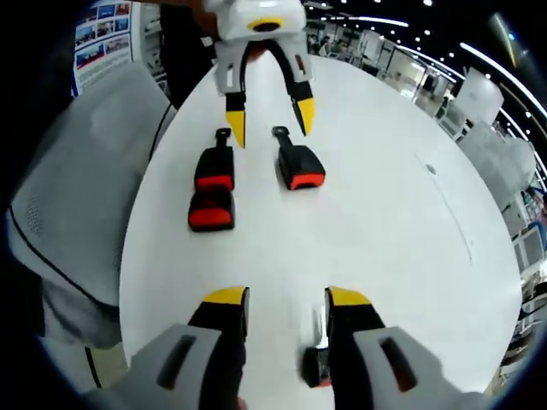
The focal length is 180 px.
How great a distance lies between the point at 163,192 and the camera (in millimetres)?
213

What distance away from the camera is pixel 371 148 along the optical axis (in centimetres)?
32.6

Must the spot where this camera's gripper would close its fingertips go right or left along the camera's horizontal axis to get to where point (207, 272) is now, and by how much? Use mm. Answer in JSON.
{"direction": "left", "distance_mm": 77}

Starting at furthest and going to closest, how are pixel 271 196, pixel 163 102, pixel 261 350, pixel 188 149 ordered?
1. pixel 163 102
2. pixel 188 149
3. pixel 271 196
4. pixel 261 350

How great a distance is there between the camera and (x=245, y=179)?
0.238 m

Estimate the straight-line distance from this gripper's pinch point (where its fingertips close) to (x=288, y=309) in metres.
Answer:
0.045

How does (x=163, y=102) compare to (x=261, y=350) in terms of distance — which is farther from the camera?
(x=163, y=102)

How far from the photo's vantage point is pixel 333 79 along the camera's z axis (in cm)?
63.8

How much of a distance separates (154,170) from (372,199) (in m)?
0.340

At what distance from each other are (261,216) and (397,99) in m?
1.006

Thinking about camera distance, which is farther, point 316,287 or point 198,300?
point 316,287

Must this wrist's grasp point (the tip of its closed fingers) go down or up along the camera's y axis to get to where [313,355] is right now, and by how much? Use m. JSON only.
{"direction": "down", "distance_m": 0.077}

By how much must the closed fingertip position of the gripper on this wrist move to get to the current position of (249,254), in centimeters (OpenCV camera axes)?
(-3.5, -1.5, 5.7)

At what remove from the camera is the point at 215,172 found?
0.665 feet

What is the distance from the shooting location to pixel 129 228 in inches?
6.95

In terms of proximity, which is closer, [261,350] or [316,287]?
[261,350]

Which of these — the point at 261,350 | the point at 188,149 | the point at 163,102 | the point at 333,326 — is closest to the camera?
the point at 333,326

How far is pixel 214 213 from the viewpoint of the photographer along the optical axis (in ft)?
0.581

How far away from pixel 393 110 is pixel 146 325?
2.885 feet

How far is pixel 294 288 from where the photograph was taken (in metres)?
0.166

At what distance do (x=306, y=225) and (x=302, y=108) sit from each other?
0.133m

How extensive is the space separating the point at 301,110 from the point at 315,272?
6.93 inches

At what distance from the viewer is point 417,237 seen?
21.4cm

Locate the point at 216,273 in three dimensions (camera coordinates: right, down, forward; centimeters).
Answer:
(-6.3, 6.5, 16.6)

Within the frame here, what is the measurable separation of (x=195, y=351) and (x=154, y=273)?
15.2 cm

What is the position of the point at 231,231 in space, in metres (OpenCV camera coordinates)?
(-0.053, 0.025, 0.194)

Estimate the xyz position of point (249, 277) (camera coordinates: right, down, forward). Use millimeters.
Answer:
(-29, 67, 169)
